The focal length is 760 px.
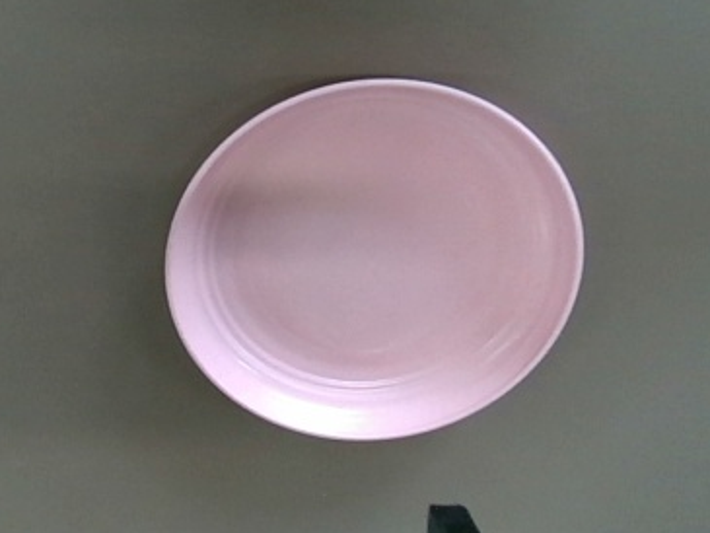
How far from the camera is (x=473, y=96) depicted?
0.334m

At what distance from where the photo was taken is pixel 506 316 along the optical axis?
39.5 centimetres

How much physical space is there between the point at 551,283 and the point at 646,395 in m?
0.115

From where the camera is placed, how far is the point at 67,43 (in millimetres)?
317

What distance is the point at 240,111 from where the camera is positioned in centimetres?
34.3

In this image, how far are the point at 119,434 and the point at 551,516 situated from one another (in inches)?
10.60

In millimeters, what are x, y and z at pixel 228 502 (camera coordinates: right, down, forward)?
(-78, 145, 461)

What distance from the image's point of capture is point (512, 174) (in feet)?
1.182

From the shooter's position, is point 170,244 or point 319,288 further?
point 319,288

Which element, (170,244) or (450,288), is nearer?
(170,244)

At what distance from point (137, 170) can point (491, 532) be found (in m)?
0.317

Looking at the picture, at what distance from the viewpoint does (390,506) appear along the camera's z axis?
475 mm

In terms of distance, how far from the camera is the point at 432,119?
0.347m

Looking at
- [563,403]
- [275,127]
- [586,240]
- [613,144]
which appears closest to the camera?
[275,127]

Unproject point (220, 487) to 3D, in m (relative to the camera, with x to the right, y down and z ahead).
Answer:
(-0.082, 0.134, 0.455)

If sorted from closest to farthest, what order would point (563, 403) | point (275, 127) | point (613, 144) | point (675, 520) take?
point (275, 127)
point (613, 144)
point (563, 403)
point (675, 520)

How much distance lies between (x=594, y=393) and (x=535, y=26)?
0.213 m

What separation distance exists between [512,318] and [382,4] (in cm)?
16.8

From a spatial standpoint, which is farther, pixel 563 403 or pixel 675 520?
pixel 675 520

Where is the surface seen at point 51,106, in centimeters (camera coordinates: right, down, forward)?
(-13.9, -7.4, 33.0)

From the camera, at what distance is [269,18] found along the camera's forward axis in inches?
12.71

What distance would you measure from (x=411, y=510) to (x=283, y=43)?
0.296 metres

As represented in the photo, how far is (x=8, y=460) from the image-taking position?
0.429m
